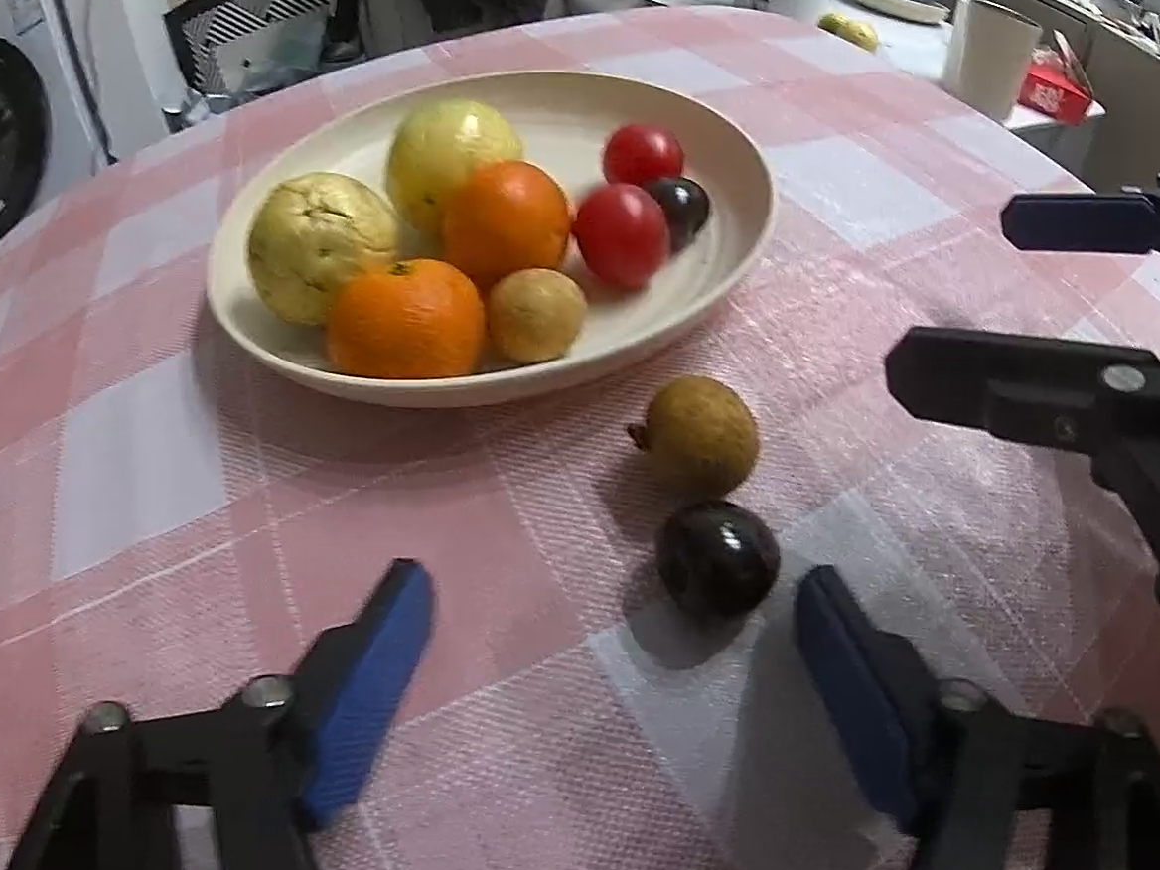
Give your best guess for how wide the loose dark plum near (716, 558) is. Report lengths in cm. 2.9 centimetres
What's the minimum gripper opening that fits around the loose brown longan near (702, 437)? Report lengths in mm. 29 millimetres
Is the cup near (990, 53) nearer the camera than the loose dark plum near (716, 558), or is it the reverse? the loose dark plum
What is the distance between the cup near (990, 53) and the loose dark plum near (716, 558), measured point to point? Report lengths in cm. 74.5 centimetres
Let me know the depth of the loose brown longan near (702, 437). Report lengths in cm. 14.5 centimetres
